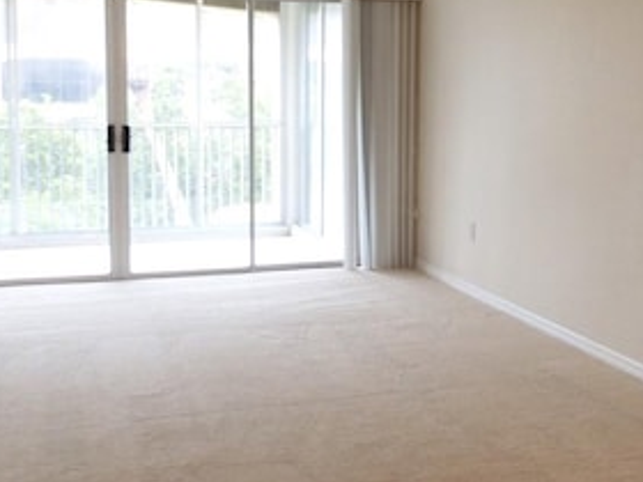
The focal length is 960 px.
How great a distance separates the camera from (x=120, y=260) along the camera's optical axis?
7085 millimetres

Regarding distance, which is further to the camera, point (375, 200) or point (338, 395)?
point (375, 200)

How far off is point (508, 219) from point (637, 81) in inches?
62.2

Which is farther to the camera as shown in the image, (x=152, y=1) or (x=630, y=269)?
(x=152, y=1)

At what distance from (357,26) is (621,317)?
130 inches

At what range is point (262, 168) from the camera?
8.22 meters

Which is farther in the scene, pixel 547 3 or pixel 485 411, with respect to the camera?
pixel 547 3

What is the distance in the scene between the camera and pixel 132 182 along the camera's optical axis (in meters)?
7.99

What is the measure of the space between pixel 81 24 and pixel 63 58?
321 mm

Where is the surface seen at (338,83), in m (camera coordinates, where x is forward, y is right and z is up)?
(7.63, 0.14, 1.26)

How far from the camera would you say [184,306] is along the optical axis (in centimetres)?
621

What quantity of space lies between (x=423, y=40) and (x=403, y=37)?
16cm

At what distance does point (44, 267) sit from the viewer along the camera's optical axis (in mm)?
7616

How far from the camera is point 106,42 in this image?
22.2 feet

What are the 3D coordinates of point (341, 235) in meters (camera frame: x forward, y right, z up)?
(7.96, 0.17, 0.05)

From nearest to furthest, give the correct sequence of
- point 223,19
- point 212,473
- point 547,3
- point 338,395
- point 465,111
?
point 212,473 → point 338,395 → point 547,3 → point 465,111 → point 223,19

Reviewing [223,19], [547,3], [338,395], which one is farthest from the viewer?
[223,19]

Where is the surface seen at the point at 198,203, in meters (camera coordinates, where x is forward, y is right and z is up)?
(8.25, -1.02, 0.33)

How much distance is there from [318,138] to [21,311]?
2.97 m

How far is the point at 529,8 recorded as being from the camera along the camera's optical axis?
18.0 ft

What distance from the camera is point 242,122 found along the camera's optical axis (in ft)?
26.4

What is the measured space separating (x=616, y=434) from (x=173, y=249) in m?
4.98

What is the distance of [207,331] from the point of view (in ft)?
18.3
